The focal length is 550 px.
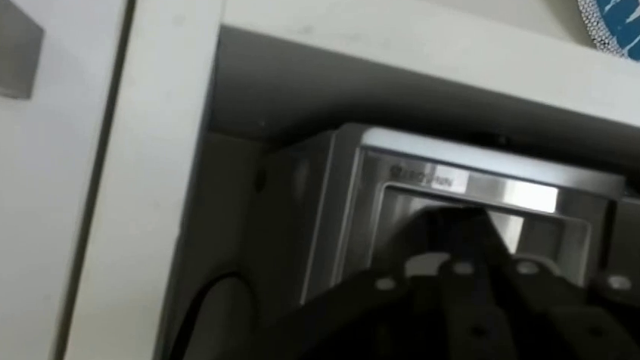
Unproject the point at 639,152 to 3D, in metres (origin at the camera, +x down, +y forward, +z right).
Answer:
(-0.010, 0.189, 0.113)

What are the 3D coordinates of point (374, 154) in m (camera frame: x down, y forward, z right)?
(-0.007, 0.151, 0.015)

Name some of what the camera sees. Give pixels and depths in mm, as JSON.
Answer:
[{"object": "large button", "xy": [568, 241], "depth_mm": 164}]

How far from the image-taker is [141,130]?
0.132 m

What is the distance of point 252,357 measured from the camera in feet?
0.317

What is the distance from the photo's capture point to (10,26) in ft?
0.358

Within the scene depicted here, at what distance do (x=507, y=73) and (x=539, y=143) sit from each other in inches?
2.77

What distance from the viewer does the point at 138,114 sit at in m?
0.131

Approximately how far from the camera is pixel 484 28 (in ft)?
0.468

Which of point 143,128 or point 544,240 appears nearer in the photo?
point 143,128

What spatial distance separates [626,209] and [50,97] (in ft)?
0.531

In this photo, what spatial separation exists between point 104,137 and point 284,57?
5.1 centimetres

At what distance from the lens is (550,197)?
0.161 m

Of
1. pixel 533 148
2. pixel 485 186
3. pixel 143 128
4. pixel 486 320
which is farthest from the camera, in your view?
pixel 533 148

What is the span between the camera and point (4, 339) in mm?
128

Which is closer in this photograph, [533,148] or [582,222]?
[582,222]

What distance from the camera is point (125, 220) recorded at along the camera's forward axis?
13.2 centimetres

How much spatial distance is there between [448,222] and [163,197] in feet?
0.248
